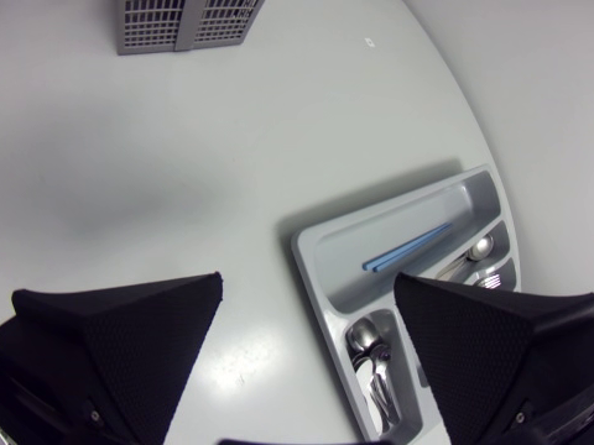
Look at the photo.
In camera coordinates, the spot at 536,182 has a depth of 0.450 m.
Seen from the camera, the spot at 261,21 lies at a depth of 0.293 m.
The estimated depth of the spot at 379,169 from the camera is 0.326 m.
Seen from the camera, the spot at 105,220 lies at a depth of 0.189 m.
From the camera's viewpoint, the farther of the spot at 407,418 and the spot at 165,37 is the spot at 407,418.
Measured in 3D, the distance from the spot at 536,182 to the spot at 105,220 is 0.733 m.
